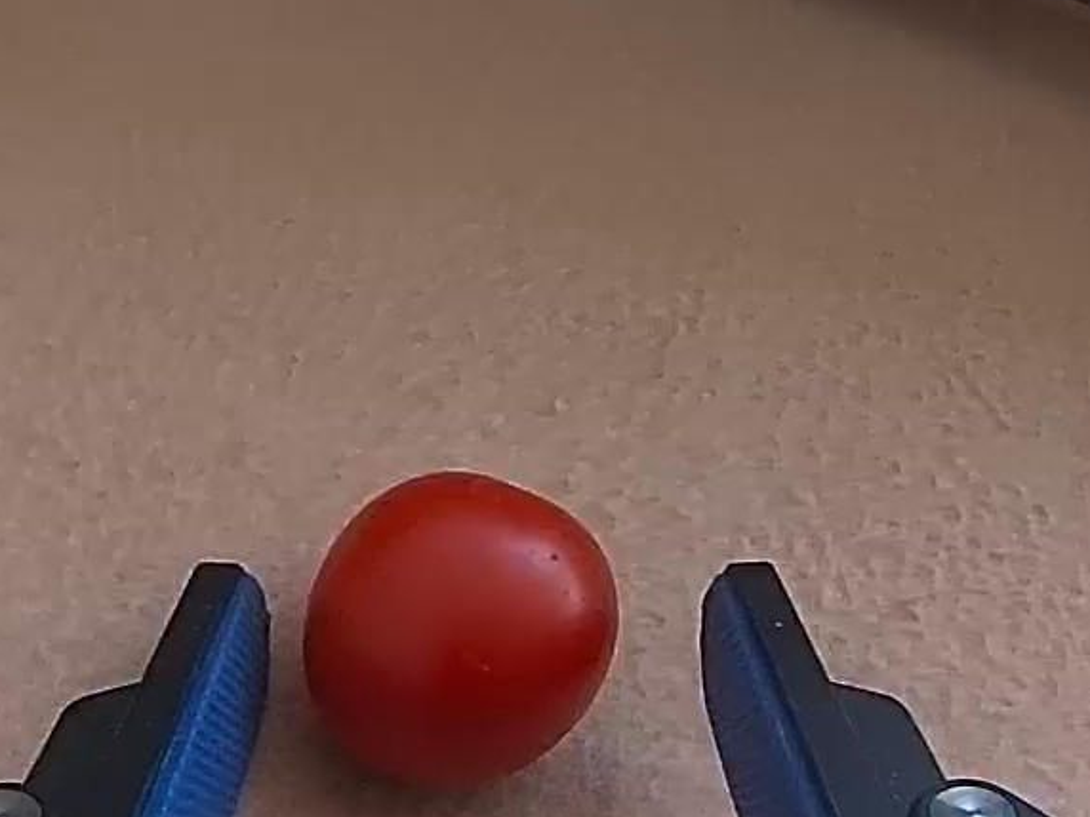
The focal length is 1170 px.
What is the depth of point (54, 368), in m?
0.138
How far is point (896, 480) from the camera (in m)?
0.160
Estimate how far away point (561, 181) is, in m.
0.180
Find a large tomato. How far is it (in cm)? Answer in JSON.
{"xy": [464, 627], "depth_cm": 10.6}
